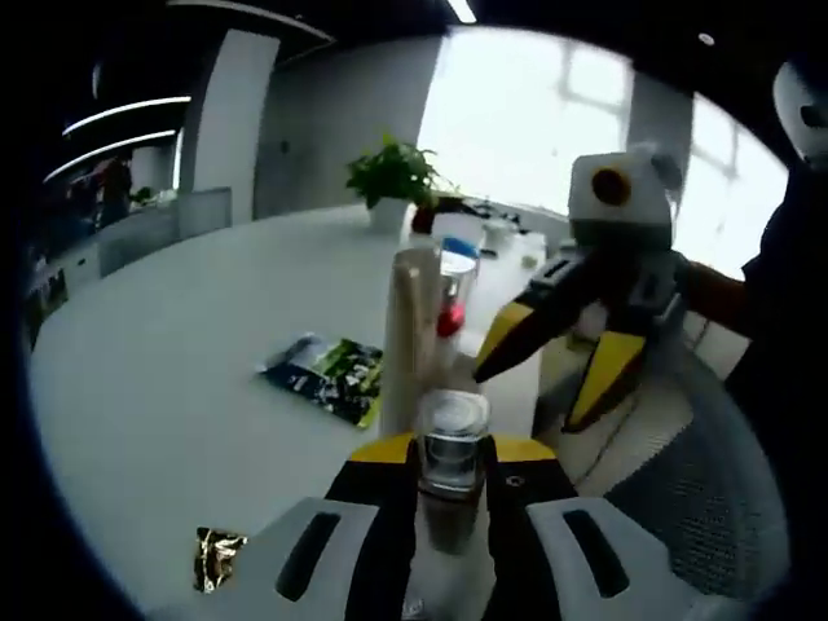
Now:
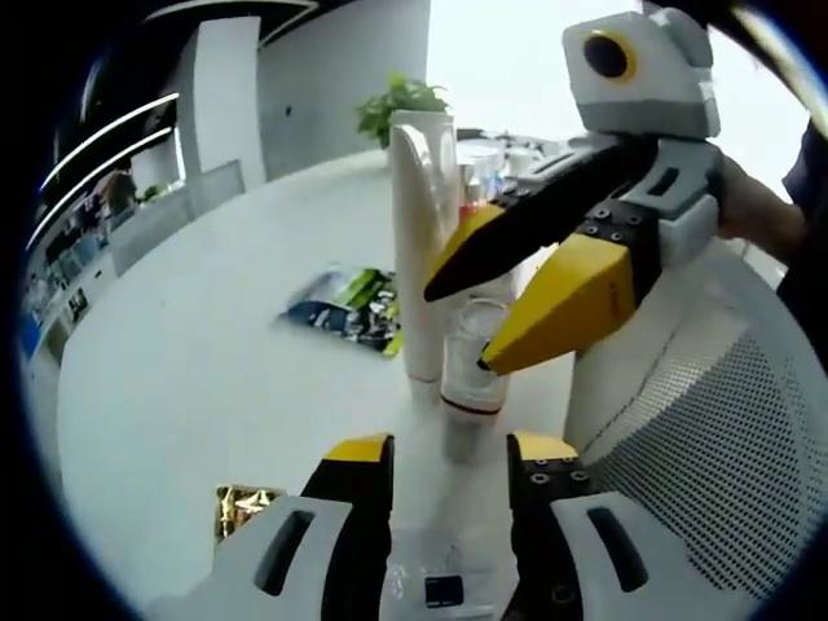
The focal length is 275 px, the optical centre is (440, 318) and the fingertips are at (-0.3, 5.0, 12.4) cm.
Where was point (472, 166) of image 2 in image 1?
[453, 277]
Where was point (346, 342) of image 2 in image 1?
[322, 411]
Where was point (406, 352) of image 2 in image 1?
[382, 429]
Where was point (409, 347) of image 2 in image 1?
[385, 424]
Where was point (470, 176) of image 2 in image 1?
[450, 285]
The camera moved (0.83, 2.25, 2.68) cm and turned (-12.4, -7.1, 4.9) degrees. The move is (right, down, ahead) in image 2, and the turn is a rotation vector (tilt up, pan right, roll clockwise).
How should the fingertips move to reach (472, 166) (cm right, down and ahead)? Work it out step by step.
Match in image 1: (453, 277)
Lens distortion: too large to triangulate
Depth by eye ≈ 13.9 cm
Right of the camera ≈ 1.8 cm
Down from the camera ≈ -8.7 cm
Offset = (right, down, depth) − fingertips = (1.8, -8.7, 13.9) − (-0.3, 5.0, 12.4) = (2.1, -13.7, 1.5) cm
Would closing now pinch that exact spot? no
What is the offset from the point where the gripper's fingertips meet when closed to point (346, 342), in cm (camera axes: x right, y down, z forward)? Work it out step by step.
Match in image 1: (322, 411)
Lens distortion: too large to triangulate
Depth by eye ≈ 24.8 cm
Right of the camera ≈ -8.9 cm
Down from the camera ≈ 2.2 cm
Offset = (right, down, depth) − fingertips = (-8.9, 2.2, 24.8) − (-0.3, 5.0, 12.4) = (-8.6, -2.8, 12.4) cm
Would closing now pinch that exact spot? no
